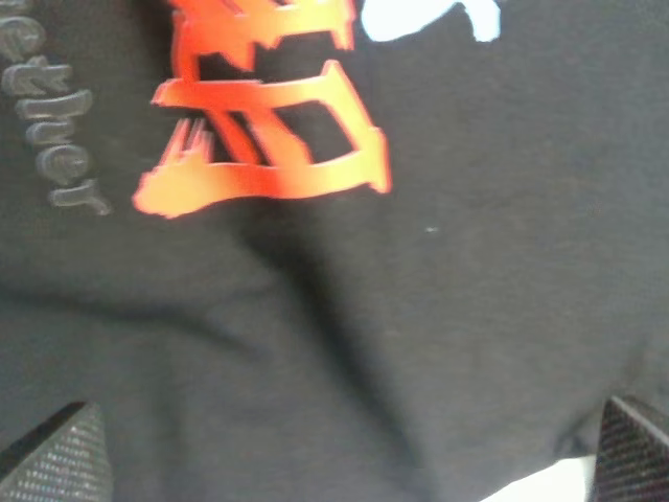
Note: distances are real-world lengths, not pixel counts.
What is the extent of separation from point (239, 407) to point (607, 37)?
5.32 inches

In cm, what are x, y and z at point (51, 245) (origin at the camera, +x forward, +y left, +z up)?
(14.3, 6.3, 0.2)

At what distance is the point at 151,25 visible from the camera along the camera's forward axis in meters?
0.136

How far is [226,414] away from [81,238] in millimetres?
59

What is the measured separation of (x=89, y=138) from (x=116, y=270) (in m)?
0.030

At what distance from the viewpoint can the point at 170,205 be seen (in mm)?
149

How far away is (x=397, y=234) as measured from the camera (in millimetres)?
165

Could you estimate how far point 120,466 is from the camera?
165 mm

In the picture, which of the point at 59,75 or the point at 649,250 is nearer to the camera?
the point at 59,75

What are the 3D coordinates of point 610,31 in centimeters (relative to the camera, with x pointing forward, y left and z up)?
(16.5, -7.0, 5.7)

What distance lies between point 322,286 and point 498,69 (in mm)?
70

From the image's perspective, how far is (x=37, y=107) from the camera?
13.4cm

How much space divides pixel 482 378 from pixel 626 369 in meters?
0.050

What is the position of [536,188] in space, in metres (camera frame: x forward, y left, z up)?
(0.173, -0.054, 0.017)

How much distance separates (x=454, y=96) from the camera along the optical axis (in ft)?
0.519

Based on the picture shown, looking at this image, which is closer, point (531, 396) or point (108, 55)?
point (108, 55)

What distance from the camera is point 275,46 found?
14.5 centimetres

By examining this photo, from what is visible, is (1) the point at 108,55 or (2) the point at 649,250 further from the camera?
(2) the point at 649,250

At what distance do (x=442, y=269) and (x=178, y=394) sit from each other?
0.076 m

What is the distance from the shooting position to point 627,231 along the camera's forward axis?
7.33 inches

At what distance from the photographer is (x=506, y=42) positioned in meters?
0.158
